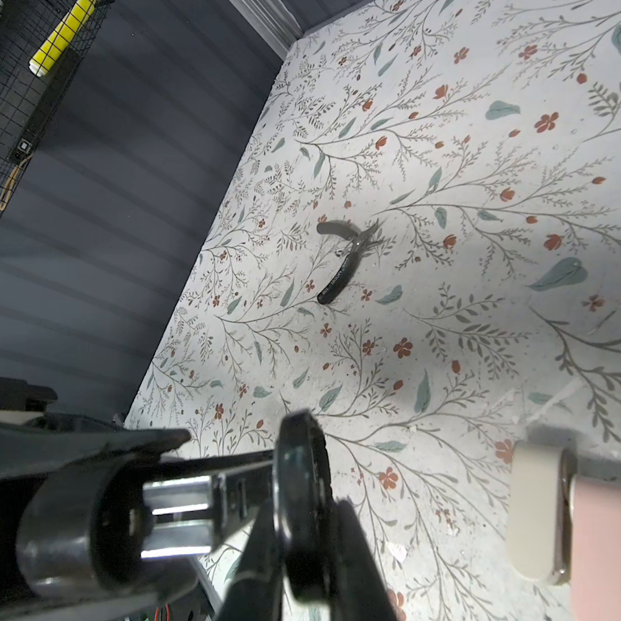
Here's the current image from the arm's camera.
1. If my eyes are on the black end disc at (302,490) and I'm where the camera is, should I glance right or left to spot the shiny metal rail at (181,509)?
left
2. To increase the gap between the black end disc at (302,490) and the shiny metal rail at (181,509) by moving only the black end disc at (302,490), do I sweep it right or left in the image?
right
